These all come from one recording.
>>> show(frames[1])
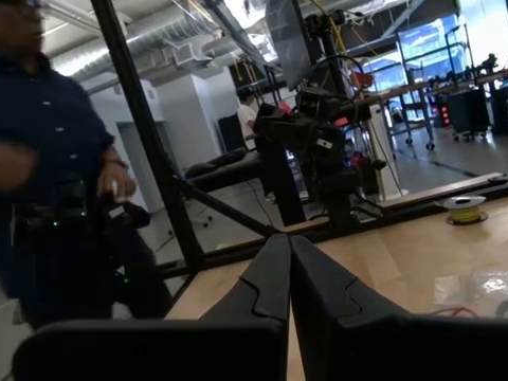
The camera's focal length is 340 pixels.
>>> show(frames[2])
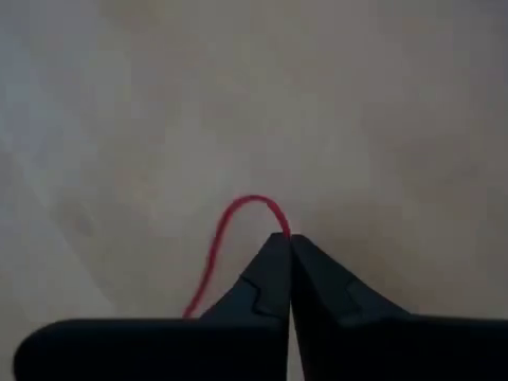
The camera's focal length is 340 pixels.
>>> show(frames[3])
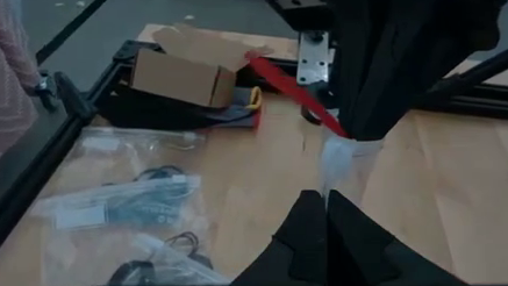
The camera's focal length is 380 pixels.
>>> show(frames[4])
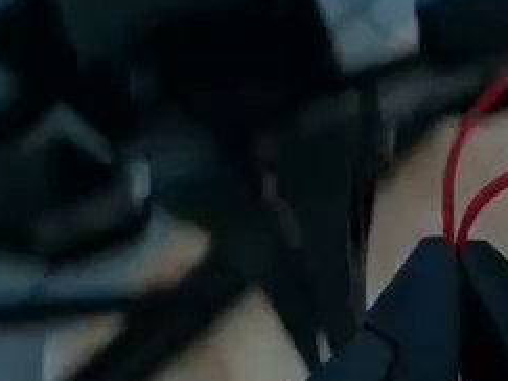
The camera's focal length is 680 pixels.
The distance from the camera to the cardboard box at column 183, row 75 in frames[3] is 0.46 m.
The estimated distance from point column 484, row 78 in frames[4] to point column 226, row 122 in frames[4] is 0.08 m.
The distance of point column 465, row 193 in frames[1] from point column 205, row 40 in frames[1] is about 5.12 m.
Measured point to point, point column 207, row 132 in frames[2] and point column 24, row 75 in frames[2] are 0.11 m apart.
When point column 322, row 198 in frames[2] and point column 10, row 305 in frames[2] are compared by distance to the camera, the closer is point column 322, row 198 in frames[2].
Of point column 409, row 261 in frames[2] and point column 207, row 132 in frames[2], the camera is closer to point column 409, row 261 in frames[2].
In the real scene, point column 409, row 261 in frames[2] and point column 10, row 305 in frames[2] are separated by 0.19 m, point to point.
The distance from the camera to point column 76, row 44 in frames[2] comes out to 0.17 m.
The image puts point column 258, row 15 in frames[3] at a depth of 2.41 m.
